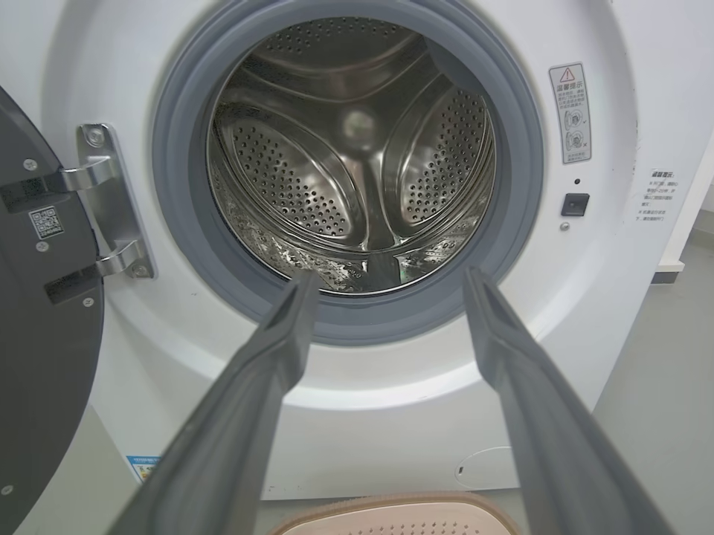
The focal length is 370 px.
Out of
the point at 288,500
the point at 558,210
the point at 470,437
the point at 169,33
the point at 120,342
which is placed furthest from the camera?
the point at 288,500

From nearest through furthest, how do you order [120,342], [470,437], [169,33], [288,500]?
1. [169,33]
2. [120,342]
3. [470,437]
4. [288,500]

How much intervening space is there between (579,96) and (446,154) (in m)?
0.415

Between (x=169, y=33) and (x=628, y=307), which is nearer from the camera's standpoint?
(x=169, y=33)

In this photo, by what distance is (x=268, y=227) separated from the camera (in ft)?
2.424

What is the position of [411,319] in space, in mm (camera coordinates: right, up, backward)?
(59, -56, -390)

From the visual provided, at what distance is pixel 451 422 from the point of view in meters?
0.447

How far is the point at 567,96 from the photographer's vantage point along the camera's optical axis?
27.1 centimetres

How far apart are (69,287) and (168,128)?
0.146 meters

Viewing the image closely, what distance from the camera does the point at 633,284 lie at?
33.8 cm

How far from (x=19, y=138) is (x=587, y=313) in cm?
49.1

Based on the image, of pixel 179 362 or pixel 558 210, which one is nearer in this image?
pixel 558 210

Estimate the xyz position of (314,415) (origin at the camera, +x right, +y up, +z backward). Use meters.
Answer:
(-0.050, -0.174, -0.442)

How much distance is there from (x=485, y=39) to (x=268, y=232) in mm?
559

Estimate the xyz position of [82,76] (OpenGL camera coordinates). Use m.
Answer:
(-0.205, 0.143, -0.282)

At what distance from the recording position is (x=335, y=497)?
0.545 meters

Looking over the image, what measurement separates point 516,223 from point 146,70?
32.8cm

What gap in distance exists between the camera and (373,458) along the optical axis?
0.488 metres

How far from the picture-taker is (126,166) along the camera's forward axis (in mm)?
320

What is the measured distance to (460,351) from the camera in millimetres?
413

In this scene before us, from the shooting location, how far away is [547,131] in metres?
0.287

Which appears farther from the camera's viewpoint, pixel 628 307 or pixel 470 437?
pixel 470 437

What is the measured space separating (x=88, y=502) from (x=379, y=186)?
69.2cm
